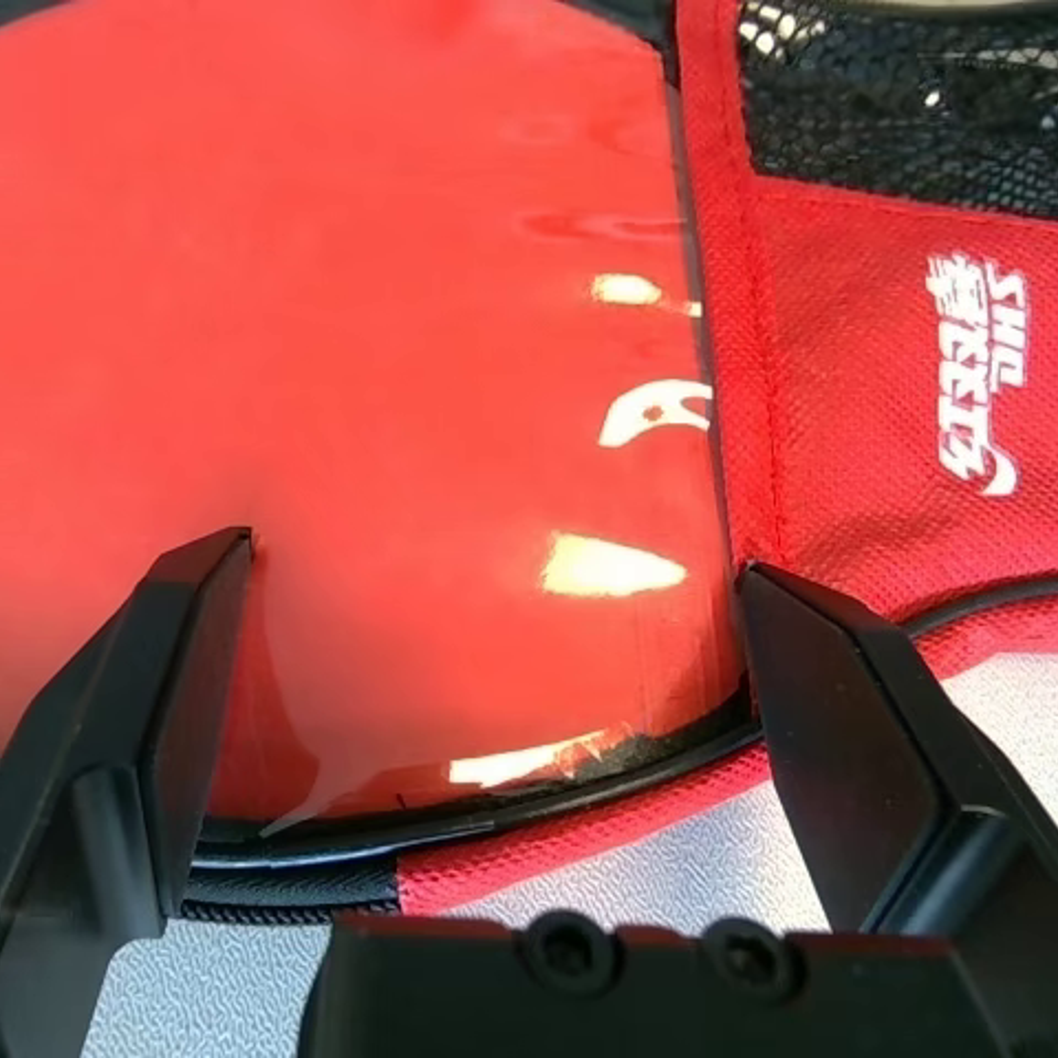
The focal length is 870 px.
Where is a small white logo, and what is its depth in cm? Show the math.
Location: (984, 307)
Edges: (940, 374), (1026, 374)
Size in pixels = 1026 - 940 = 86 px
Real size: about 1.4 cm
Depth = focal length * real size / size in pixels = 870 * 1.4 / 86 = 14.2 cm
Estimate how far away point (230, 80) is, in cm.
15.6
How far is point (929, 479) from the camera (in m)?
0.135
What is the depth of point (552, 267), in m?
0.146
